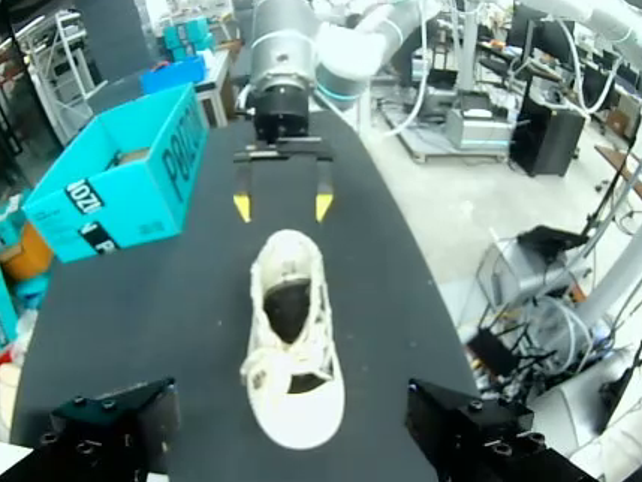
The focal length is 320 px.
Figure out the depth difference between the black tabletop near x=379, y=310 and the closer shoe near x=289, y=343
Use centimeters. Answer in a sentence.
The black tabletop near x=379, y=310 is 8.9 centimetres farther back.
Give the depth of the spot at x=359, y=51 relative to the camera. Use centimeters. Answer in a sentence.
It's 43.4 centimetres away.
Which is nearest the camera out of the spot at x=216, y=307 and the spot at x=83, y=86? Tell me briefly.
the spot at x=216, y=307
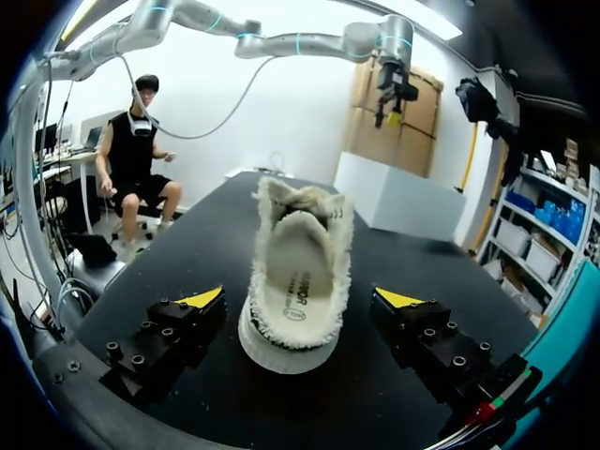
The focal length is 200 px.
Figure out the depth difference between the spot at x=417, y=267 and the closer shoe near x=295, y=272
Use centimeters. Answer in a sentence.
The spot at x=417, y=267 is 10.2 centimetres farther back.
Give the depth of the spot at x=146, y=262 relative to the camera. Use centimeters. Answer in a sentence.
It's 17.2 centimetres away.
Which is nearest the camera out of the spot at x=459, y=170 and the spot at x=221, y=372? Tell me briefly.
the spot at x=221, y=372
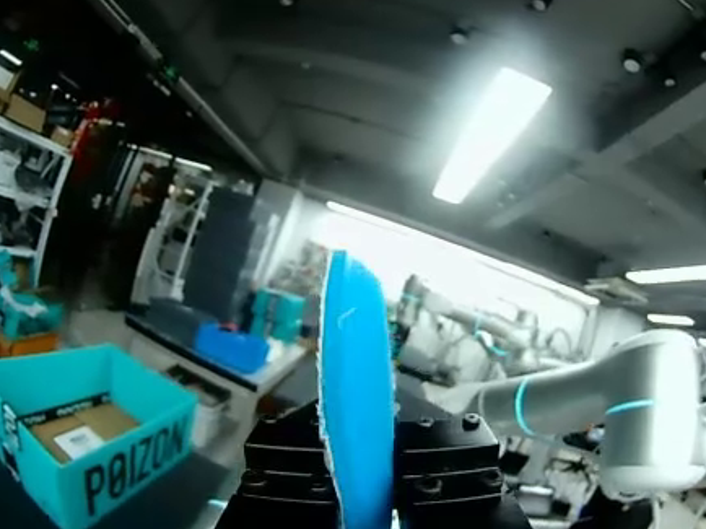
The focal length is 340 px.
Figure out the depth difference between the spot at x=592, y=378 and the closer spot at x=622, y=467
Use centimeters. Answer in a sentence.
The spot at x=592, y=378 is 10.5 centimetres farther back.
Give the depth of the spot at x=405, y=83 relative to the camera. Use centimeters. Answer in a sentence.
It's 280.3 centimetres away.
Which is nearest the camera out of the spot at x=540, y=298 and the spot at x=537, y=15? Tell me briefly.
the spot at x=537, y=15
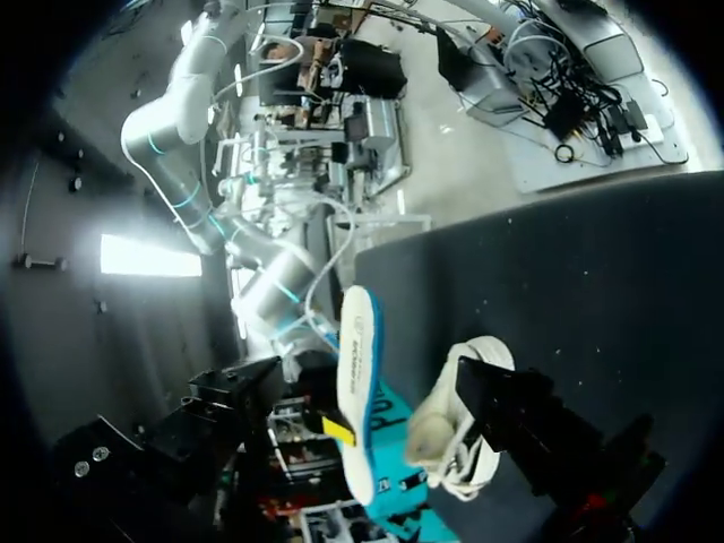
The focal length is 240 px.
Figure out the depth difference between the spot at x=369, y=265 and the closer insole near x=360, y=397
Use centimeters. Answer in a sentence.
The spot at x=369, y=265 is 47.5 centimetres farther back.
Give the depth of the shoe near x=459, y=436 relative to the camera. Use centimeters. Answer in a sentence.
It's 19.9 centimetres away.
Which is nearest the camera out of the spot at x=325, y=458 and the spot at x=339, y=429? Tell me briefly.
the spot at x=339, y=429
